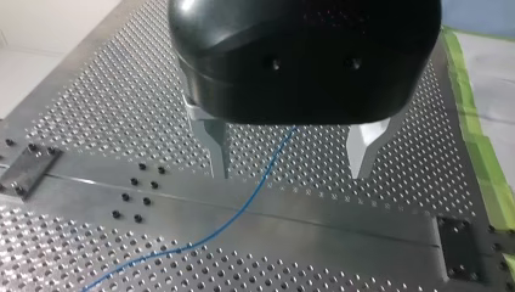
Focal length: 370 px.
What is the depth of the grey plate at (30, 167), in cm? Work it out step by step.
Physical size ≈ 9.0 cm
Opposite edges: (9, 193), (46, 146)
Size in pixels = √((46 - 9)² + (193 - 146)²) = 60 px
Depth = focal length × physical size / size in pixels = 370 × 9.0 / 60 = 55.5 cm
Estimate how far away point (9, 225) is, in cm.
47.7
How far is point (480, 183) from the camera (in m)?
0.607
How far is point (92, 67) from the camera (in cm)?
72.9
